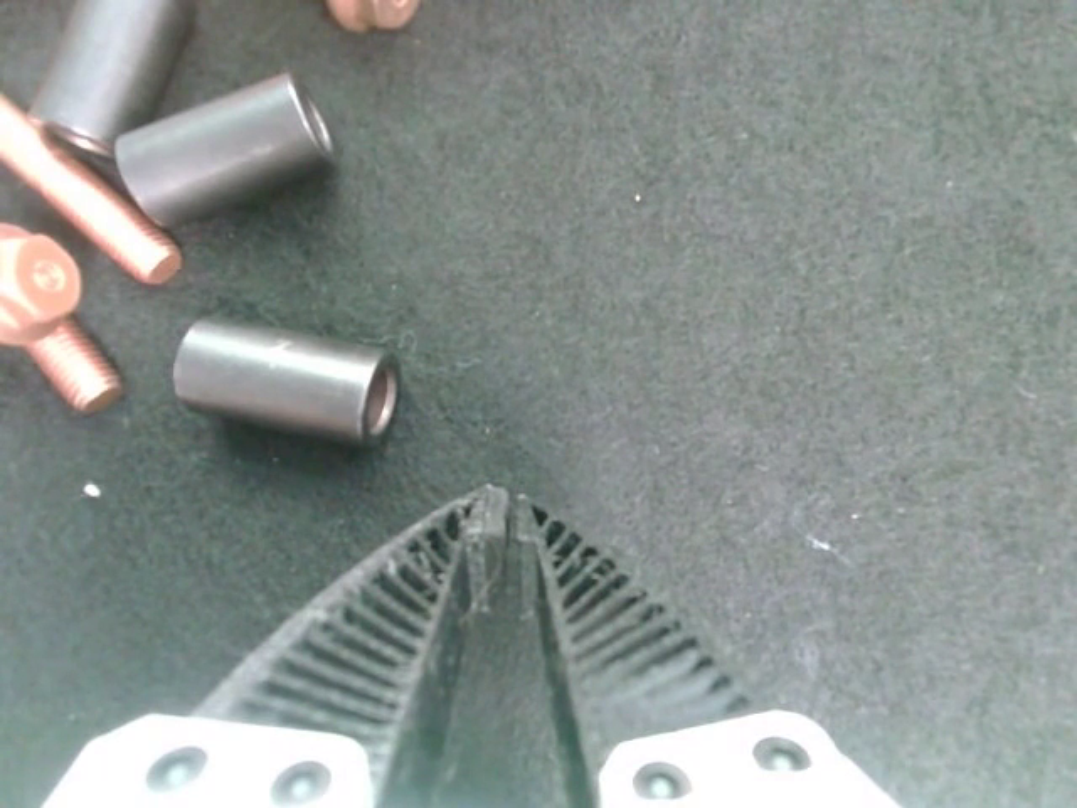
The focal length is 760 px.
[request] How long is the sleeve physically?
[reply] The estimate for the length of the sleeve is 39 millimeters.
[request] Depth of the sleeve from the viewer?
[reply] From the look of it, the sleeve is 134 millimeters from the camera.
[request] Test: the sleeve width greater than 31 millimeters? (yes/no)
[reply] No.
